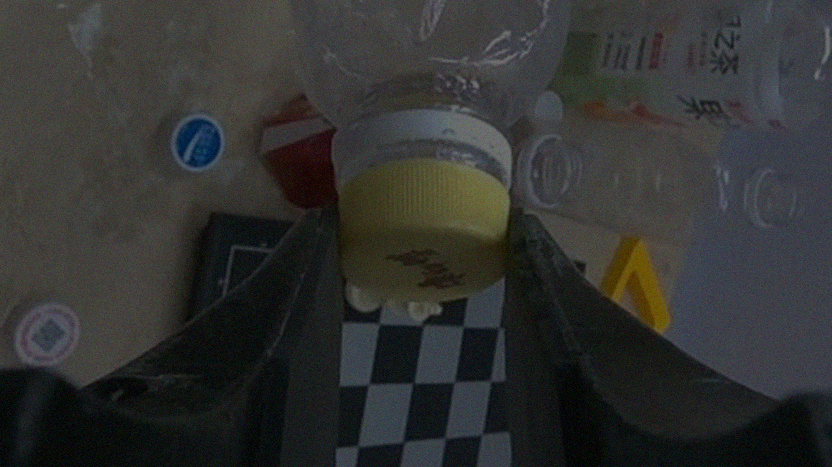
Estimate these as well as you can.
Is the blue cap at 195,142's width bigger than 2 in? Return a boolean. false
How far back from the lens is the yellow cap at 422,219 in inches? Somewhere near 5.2 in.
